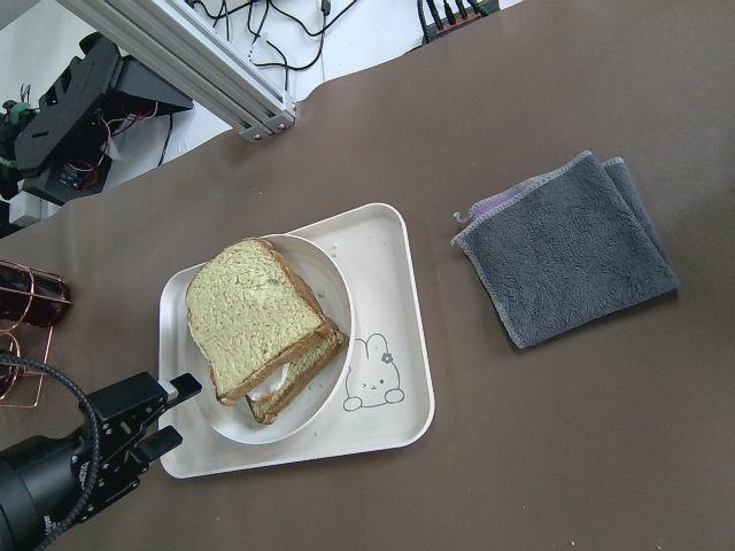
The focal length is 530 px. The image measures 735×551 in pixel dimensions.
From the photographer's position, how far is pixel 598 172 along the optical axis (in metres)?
0.411

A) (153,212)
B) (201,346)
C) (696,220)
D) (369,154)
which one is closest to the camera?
(696,220)

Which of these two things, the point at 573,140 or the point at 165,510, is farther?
the point at 165,510

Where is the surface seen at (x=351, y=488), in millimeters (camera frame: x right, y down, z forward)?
(-14, 183, 452)

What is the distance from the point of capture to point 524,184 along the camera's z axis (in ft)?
1.435

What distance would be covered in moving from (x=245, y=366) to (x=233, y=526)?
0.160m

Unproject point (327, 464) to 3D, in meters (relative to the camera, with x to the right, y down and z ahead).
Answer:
(-0.036, 0.168, 0.469)

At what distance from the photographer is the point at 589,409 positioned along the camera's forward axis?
1.256ft

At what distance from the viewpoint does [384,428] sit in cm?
45.0

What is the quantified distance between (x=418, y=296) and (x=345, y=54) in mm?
420

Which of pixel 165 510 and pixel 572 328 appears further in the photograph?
pixel 165 510

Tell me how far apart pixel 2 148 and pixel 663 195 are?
101.3cm

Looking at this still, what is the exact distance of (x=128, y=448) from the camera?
0.411 m

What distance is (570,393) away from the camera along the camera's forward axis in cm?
39.1

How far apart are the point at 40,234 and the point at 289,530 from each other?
584mm

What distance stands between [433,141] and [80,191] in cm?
65.1

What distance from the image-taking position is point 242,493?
1.650ft

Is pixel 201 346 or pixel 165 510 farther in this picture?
pixel 165 510

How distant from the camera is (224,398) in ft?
1.518

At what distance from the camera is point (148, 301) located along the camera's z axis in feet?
2.069

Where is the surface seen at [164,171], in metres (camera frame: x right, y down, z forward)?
(-0.260, -0.130, 0.677)

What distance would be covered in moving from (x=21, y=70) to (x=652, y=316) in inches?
52.85

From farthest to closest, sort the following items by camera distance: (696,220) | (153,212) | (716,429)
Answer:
(153,212)
(696,220)
(716,429)
